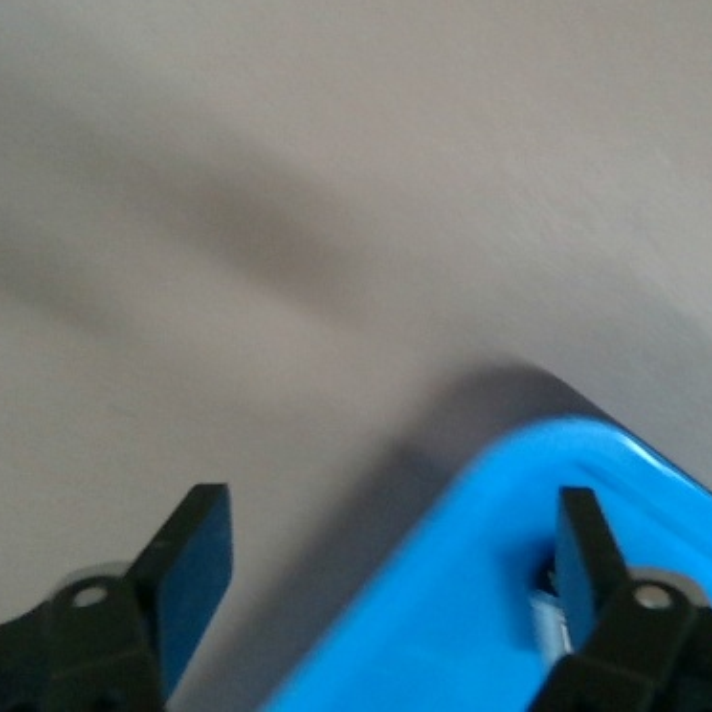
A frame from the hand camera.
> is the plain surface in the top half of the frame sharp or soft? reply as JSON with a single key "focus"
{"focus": "soft"}
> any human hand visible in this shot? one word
no
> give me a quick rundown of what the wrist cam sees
Two black gripper fingers come in from the bottom edge over a plain greyish-beige surface. A glossy blue tray-like container with a rounded corner fills the lower right, with a small shiny object partly hidden behind the right finger. Soft shadows fall across the surface.
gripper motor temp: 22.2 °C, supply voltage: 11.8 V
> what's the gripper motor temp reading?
The gripper motor temp reads 22.2 °C.
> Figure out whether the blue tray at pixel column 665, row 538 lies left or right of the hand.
right
